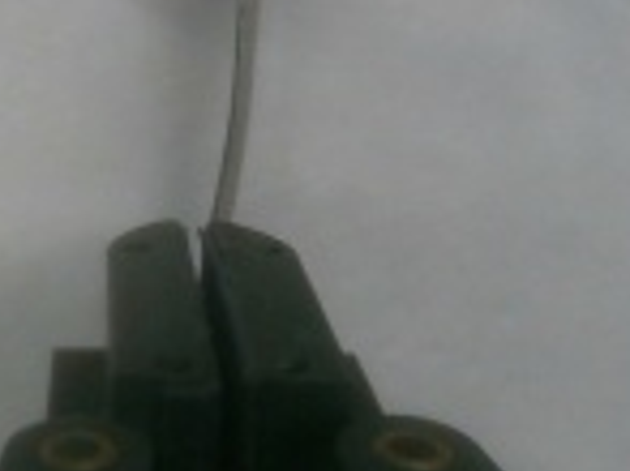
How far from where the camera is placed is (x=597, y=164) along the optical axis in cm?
13.7

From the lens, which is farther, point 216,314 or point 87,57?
point 87,57

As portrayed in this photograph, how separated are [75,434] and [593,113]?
9.2 cm

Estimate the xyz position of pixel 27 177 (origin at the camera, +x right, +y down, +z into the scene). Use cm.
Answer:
(-3.7, -0.8, 11.7)

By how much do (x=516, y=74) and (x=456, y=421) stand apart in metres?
0.048

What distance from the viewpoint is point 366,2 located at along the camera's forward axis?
0.421ft

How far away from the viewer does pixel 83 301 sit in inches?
4.71

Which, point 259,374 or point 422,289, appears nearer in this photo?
point 259,374

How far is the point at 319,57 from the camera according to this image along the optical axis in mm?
127

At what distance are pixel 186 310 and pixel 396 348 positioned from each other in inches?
2.01

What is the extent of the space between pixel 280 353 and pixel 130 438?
15mm

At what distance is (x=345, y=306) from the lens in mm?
129

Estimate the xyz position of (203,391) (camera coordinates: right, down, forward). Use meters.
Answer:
(-0.009, 0.013, 0.076)

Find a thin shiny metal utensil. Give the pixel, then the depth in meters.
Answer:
[242, 40], 0.124 meters

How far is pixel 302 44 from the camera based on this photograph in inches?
4.97

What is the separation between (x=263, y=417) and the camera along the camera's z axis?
76mm

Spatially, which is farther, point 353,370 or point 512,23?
point 512,23

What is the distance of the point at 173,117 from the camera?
12.2cm
